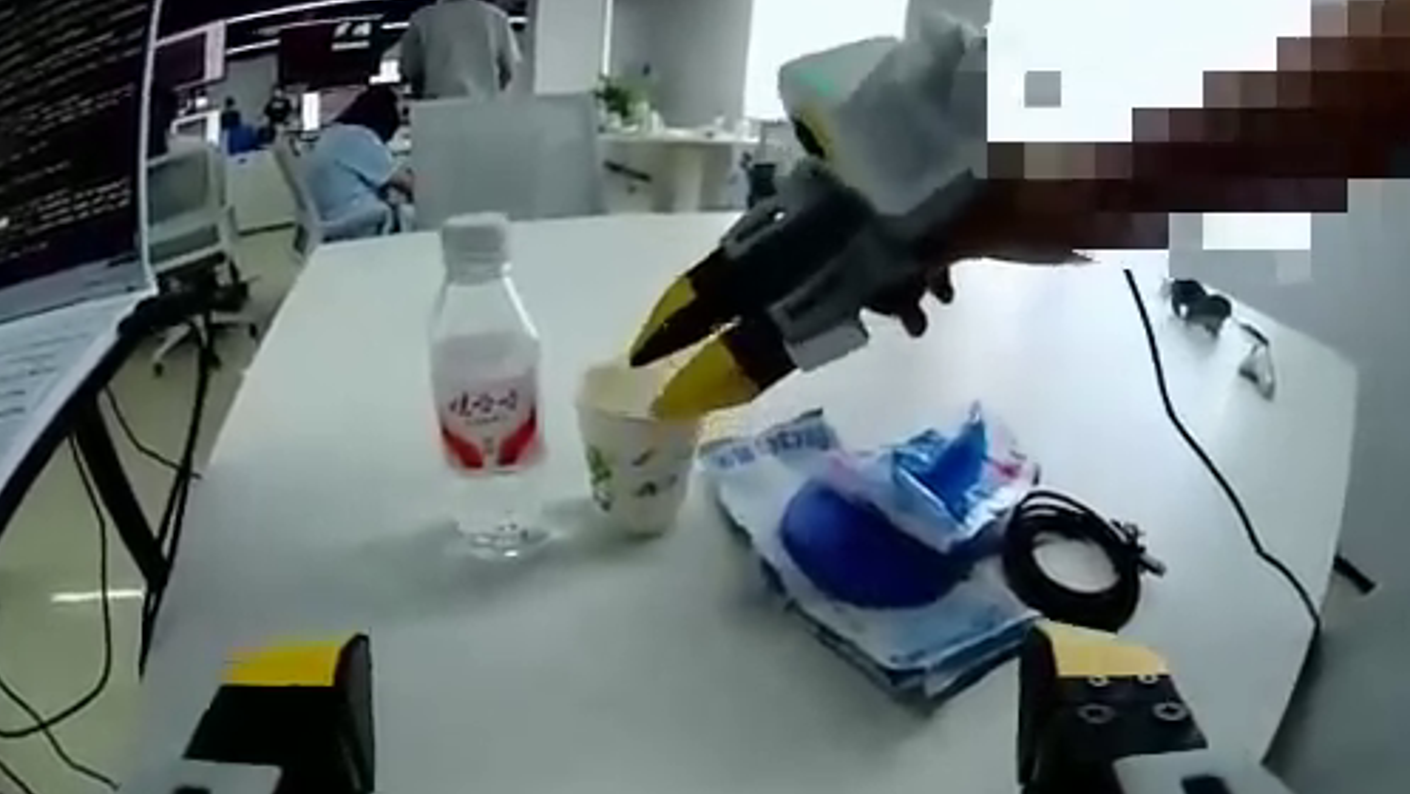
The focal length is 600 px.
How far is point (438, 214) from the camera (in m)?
1.163
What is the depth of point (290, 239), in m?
3.925
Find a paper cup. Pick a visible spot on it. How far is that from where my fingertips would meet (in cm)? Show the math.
Where the fingertips would meet: at (664, 617), depth ≈ 12.4 cm
Paper cup: at (639, 455), depth ≈ 30.3 cm
Forward = object depth − fingertip depth = 30.3 − 12.4 = 17.9 cm
Right of the fingertips ≈ -1.6 cm
Down from the fingertips ≈ -1.6 cm
Total distance = √(forward² + right² + down²) = √(17.9² + (-1.6)² + (-1.6)²) = 18.0 cm
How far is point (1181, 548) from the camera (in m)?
0.317
